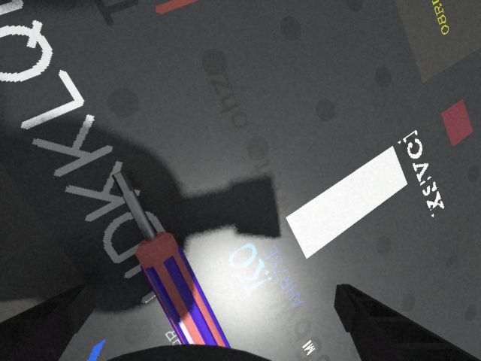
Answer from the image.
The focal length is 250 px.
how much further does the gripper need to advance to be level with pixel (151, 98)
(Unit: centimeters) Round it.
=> 4 centimeters
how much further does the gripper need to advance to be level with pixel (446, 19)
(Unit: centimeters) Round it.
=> 12 centimeters
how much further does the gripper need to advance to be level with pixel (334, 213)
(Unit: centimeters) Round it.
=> 6 centimeters
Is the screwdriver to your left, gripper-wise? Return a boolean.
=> true
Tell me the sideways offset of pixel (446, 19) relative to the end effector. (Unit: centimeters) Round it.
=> 17 centimeters to the right
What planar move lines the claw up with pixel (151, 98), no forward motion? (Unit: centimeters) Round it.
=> 3 centimeters to the left, 9 centimeters up
